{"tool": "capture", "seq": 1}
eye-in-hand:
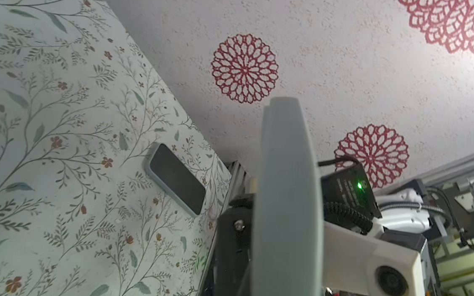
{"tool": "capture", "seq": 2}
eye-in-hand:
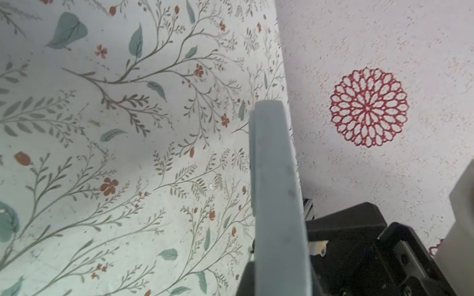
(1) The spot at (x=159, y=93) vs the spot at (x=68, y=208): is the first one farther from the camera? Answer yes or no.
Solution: Yes.
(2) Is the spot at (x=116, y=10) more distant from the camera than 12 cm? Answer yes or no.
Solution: Yes.
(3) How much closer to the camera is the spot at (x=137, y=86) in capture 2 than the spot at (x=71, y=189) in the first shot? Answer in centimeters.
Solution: 15.0
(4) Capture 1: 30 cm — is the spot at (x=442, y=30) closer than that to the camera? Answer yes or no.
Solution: No.
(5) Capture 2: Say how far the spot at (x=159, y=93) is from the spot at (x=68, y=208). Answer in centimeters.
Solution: 12.2
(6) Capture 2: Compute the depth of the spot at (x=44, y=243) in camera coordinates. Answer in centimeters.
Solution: 21.2
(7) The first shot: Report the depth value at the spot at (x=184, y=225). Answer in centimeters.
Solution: 57.2
